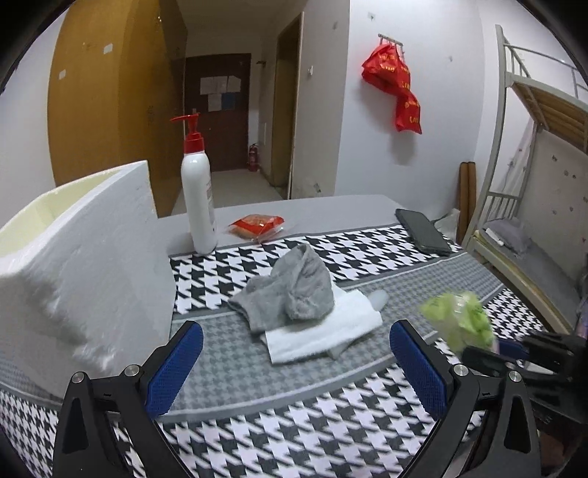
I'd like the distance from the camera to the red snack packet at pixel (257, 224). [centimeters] Close to 35.3 centimeters.
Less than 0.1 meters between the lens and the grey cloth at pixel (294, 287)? no
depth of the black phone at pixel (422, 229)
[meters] Approximately 0.398 meters.
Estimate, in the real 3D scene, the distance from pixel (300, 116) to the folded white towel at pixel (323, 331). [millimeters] I'd say 1915 millimeters.
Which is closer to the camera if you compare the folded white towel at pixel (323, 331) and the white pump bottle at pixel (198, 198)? Going with the folded white towel.
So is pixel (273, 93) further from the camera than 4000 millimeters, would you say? no
